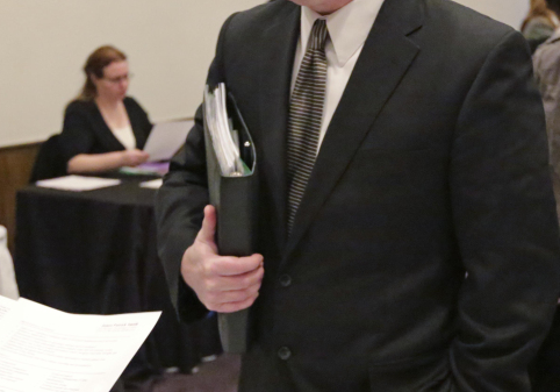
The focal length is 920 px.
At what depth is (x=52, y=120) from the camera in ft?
17.2

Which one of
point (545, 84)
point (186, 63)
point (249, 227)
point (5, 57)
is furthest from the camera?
point (186, 63)

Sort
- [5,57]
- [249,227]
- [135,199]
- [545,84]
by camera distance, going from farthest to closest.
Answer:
[5,57]
[135,199]
[545,84]
[249,227]

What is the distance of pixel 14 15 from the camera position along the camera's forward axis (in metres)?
4.88

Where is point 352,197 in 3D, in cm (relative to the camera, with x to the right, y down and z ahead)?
(10, 0, 131)

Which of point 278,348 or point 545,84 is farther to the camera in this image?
point 545,84

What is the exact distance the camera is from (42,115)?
517cm

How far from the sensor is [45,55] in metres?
5.08

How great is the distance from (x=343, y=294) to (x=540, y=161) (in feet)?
1.15

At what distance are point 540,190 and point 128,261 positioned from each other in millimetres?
2640

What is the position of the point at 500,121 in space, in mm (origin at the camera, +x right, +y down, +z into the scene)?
(314, -106, 1305)

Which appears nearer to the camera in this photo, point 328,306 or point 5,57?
point 328,306

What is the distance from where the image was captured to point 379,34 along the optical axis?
135 cm

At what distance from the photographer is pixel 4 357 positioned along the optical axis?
1.04 metres

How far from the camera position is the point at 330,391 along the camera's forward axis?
1370mm

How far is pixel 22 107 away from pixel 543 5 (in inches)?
121

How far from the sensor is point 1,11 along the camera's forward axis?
482 cm

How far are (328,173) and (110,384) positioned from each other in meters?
0.49

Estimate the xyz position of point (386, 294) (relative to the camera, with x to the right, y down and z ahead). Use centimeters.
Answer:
(15, 14, 133)

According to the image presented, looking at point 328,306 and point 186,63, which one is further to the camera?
point 186,63

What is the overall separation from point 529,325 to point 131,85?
449 centimetres

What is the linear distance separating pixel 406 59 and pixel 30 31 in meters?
4.00

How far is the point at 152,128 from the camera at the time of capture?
4.36 m
